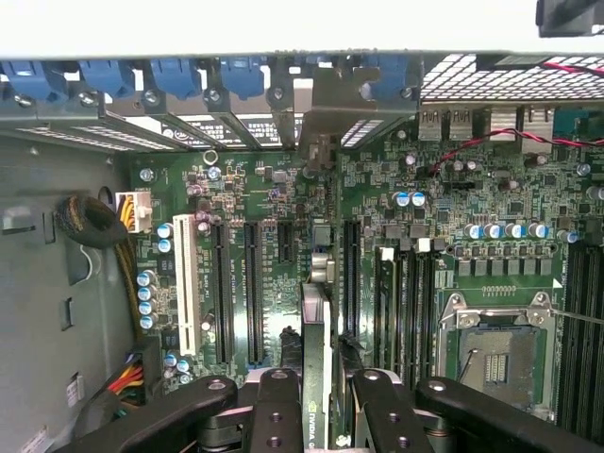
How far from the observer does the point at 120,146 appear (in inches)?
7.62

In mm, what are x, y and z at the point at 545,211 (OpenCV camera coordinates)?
(154, -12, 232)

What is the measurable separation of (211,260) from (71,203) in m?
0.086

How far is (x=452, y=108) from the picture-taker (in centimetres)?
20.1

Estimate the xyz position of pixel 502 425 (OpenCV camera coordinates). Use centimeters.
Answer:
(4.4, 4.3, 8.1)

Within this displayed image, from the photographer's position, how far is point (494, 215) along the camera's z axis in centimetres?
23.2

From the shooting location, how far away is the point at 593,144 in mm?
223

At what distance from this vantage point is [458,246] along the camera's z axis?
0.234 m

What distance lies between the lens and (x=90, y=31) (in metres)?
0.077

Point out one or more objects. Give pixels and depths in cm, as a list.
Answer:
- blue clips [175,75]: 10.4 cm
- green motherboard [255,188]: 23.0 cm
- CPU socket [495,354]: 24.1 cm
- gpu [316,331]: 14.9 cm

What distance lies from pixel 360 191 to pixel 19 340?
184 mm

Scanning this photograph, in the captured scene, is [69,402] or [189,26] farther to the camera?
[69,402]

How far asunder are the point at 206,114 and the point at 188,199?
11.4 cm

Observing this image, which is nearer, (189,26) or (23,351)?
(189,26)

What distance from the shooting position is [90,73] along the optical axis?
0.341 feet

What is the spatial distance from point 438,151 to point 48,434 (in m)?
0.248

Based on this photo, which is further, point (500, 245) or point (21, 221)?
point (500, 245)

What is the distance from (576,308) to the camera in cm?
23.5
